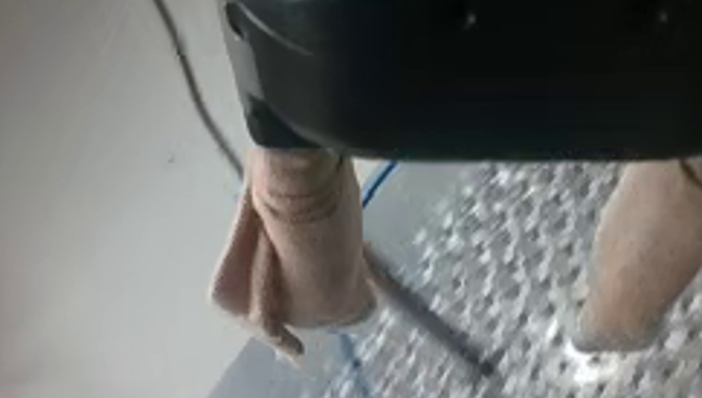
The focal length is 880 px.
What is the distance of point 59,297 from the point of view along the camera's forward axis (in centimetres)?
149.4

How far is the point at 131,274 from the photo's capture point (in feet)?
4.753

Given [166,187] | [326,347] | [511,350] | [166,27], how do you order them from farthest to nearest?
[166,27] → [166,187] → [326,347] → [511,350]

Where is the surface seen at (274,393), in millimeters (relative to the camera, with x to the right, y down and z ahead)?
(-38, 96, 437)

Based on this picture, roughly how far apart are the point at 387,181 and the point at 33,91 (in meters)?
1.462

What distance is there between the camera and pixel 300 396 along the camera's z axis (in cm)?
43.0

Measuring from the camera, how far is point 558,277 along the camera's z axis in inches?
15.68

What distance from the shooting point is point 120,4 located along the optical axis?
5.851 feet

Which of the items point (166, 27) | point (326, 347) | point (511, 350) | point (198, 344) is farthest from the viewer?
point (166, 27)

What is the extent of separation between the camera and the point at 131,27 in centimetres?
173.7

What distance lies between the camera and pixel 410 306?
1.107ft

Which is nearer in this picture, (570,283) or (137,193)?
(570,283)

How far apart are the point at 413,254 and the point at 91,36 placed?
58.18 inches

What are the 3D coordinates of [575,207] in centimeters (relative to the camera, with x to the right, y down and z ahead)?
(10.6, 0.4, 41.1)

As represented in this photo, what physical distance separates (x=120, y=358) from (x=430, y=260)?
105.1 cm

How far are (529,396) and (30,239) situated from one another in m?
1.362

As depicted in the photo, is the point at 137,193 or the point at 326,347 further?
the point at 137,193

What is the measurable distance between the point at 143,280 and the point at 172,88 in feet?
1.209

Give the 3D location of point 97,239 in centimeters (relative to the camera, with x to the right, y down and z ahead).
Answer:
(-42.1, 6.9, 151.7)

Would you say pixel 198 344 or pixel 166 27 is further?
pixel 166 27

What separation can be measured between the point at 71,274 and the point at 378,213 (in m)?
1.154

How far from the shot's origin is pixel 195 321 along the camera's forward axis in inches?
53.24

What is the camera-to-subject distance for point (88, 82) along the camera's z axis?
1.716 meters
